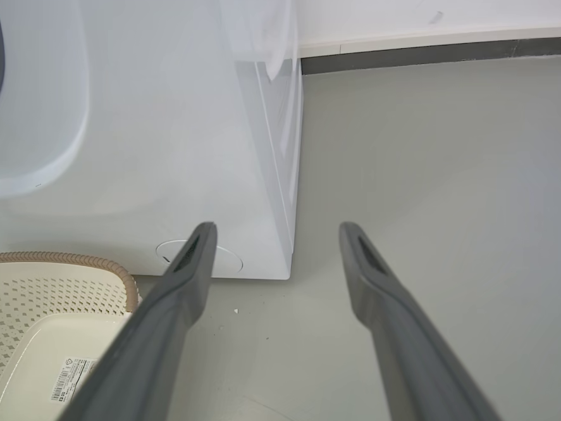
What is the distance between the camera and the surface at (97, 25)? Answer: roughly 173 mm
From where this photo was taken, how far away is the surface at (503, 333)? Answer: roughly 391 mm
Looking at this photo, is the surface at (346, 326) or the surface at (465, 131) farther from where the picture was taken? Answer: the surface at (465, 131)
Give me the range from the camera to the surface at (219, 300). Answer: roughly 473 mm
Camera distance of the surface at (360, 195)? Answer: roughly 558 mm
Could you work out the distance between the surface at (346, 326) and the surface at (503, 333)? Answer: roughly 196 mm
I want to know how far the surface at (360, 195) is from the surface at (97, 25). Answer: roughly 464 mm
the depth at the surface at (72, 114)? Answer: roughly 249 mm
